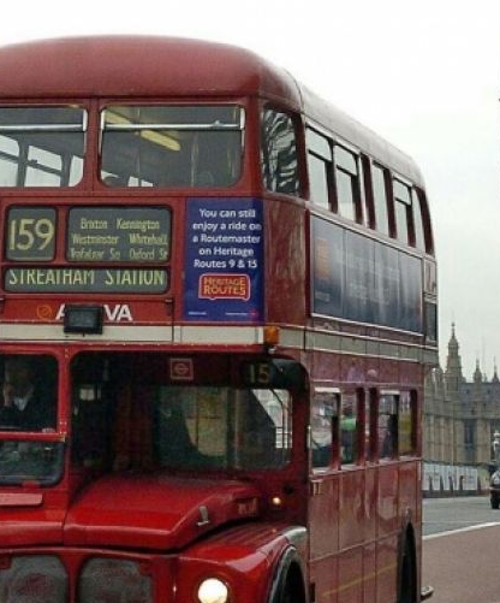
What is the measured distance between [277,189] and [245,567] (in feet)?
7.67

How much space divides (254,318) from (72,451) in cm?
124

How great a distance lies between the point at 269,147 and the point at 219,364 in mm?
1285

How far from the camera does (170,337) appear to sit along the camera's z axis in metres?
11.3

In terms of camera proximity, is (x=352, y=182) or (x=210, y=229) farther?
(x=352, y=182)

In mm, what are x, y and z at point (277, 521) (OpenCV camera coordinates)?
(158, 1283, 11901)

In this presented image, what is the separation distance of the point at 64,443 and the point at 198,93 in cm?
215

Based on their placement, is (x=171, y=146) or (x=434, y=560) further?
(x=434, y=560)

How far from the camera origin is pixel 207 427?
1185 cm

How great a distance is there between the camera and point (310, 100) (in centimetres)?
1291

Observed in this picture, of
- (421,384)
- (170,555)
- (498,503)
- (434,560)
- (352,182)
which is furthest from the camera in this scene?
(498,503)

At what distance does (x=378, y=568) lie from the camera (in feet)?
49.1

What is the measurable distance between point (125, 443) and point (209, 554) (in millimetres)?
1290

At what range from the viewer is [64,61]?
11.7 meters

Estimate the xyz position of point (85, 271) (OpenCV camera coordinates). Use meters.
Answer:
(-0.92, -0.17, 11.39)

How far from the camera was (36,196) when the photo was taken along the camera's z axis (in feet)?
37.8

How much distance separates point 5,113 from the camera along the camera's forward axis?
463 inches

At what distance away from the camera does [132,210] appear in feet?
37.4

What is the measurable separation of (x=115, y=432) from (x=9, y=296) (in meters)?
1.02

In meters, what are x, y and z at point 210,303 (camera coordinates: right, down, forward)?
(-0.22, 0.01, 11.31)

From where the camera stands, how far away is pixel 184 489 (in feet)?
36.9

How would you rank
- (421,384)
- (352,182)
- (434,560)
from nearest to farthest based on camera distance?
(352,182), (421,384), (434,560)

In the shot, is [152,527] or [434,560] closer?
[152,527]
